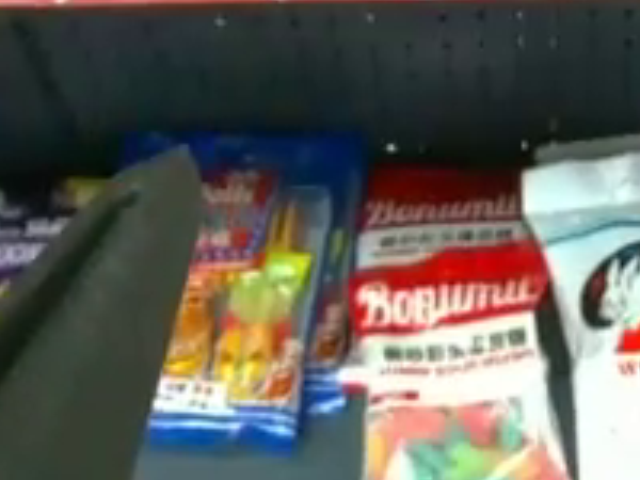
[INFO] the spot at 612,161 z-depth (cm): 64.8
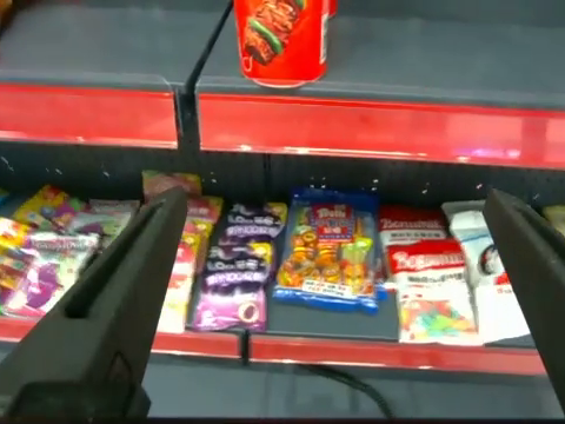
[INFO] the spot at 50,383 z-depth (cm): 6.9
